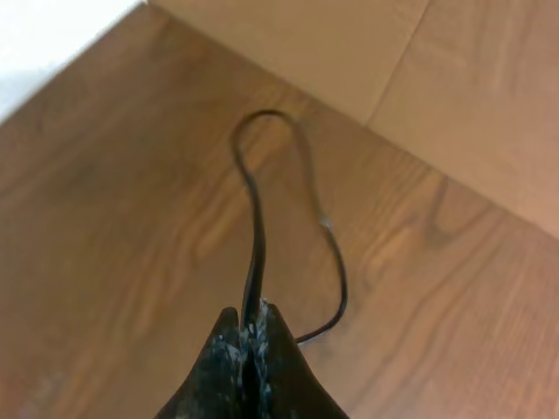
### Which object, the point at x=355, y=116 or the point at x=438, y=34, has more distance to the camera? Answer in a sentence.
Of the point at x=355, y=116 and the point at x=438, y=34, the more distant from the viewpoint is the point at x=355, y=116.

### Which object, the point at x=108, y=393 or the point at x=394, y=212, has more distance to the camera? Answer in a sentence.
Of the point at x=108, y=393 and the point at x=394, y=212, the more distant from the viewpoint is the point at x=394, y=212.

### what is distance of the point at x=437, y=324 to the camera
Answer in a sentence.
The point at x=437, y=324 appears at a camera distance of 17.3 inches.

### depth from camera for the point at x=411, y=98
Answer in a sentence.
Relative to the camera, the point at x=411, y=98 sits at a depth of 17.7 inches.

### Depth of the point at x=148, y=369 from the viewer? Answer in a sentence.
The distance from the camera to the point at x=148, y=369 comes out to 15.4 inches.

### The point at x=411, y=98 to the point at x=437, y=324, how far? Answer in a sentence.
The point at x=437, y=324 lies at a distance from the point at x=411, y=98 of about 10.1 inches.

